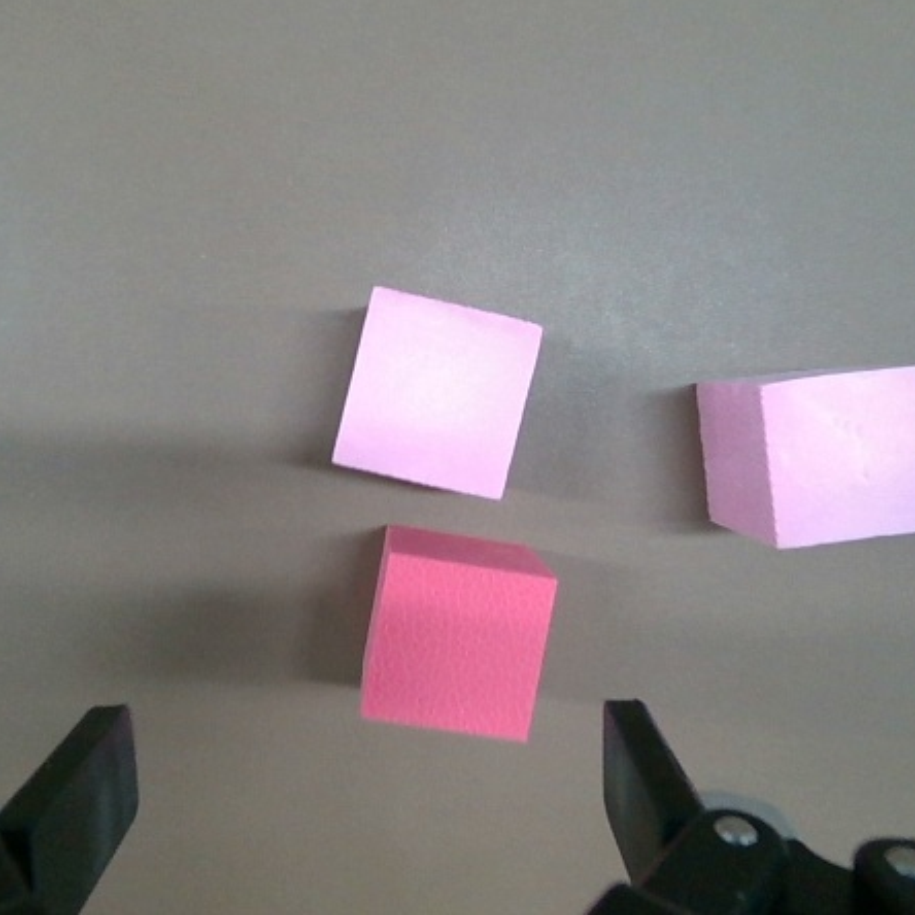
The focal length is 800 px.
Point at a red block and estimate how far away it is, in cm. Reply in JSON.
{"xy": [460, 633], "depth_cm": 27.2}
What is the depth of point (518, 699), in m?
0.275
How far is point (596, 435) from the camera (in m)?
0.331
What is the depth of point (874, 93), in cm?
32.6
